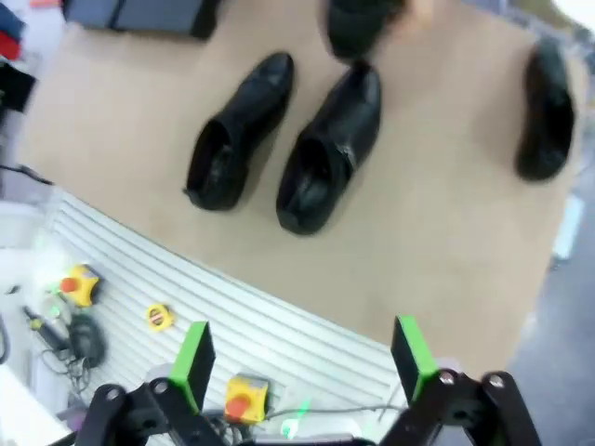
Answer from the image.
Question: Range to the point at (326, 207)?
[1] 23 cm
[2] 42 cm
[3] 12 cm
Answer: [2]

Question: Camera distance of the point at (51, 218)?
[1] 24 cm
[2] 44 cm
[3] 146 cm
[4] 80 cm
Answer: [4]

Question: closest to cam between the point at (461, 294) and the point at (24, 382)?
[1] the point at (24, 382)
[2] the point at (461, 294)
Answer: [2]

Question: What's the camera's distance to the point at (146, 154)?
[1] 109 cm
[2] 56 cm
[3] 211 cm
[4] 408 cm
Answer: [2]

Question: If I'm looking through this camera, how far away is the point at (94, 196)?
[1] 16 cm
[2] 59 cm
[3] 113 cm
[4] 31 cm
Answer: [2]

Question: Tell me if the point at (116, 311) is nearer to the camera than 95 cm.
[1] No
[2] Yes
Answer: [2]

